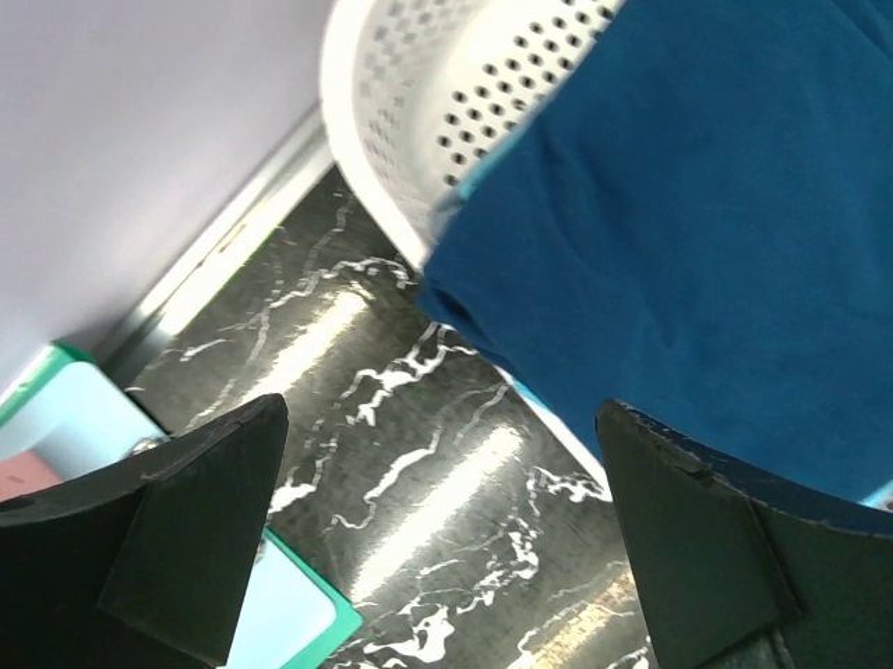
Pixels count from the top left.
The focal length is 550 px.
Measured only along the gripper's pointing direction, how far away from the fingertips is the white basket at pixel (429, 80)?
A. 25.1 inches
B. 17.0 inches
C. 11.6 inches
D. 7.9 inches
D.

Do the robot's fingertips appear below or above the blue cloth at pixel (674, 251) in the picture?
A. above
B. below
B.

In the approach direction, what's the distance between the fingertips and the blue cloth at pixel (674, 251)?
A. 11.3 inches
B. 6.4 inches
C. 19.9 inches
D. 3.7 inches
D.

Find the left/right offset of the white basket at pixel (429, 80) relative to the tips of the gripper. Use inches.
Left: 0.4 inches

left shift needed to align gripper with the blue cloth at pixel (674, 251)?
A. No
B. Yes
A.

